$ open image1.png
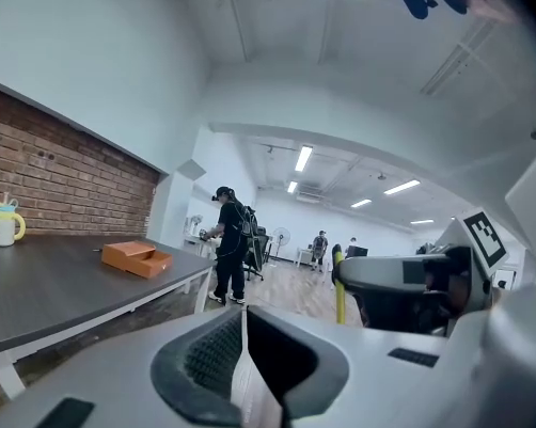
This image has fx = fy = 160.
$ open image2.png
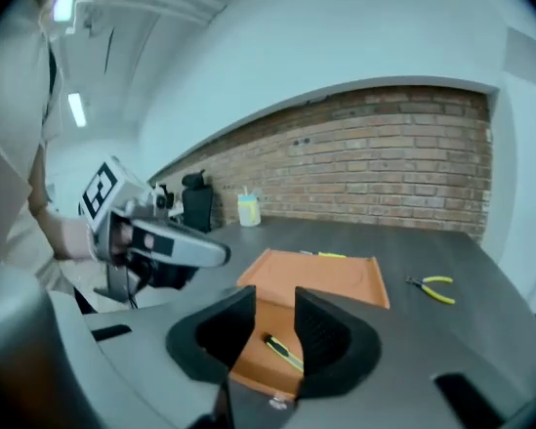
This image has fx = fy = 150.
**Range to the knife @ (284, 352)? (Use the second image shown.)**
Approximately 0.17 m.

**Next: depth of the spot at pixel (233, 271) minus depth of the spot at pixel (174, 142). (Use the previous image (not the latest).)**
Depth difference is 0.48 m.

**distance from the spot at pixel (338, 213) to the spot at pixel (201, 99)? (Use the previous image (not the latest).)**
Best guess: 4.91 m.

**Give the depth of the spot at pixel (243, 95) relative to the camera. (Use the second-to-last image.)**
Looks like 1.72 m.

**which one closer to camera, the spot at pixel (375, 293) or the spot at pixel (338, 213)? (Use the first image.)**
The spot at pixel (375, 293), by the look of it.

